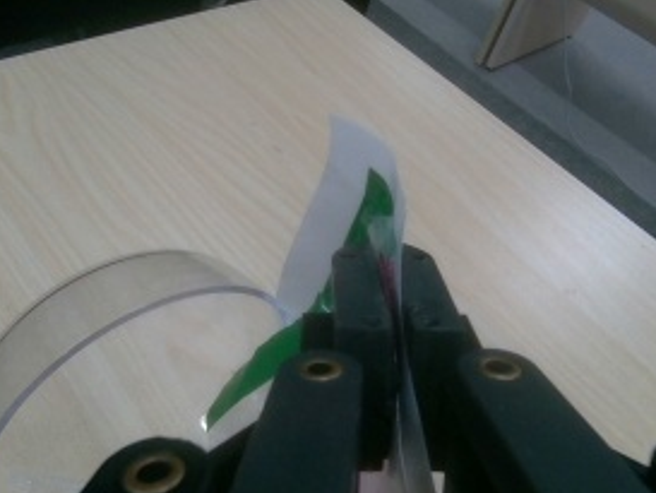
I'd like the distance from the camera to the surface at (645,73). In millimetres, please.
The surface at (645,73) has a depth from the camera of 1953 mm.
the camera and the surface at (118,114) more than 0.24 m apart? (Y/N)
Y
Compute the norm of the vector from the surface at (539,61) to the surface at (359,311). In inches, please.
The Euclidean distance from the surface at (539,61) to the surface at (359,311) measures 79.9 in.
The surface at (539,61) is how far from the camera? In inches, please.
The surface at (539,61) appears at a camera distance of 72.9 in.
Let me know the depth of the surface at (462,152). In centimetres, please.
From where the picture was taken, the surface at (462,152) is about 44.3 cm away.
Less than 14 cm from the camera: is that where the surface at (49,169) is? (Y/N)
N
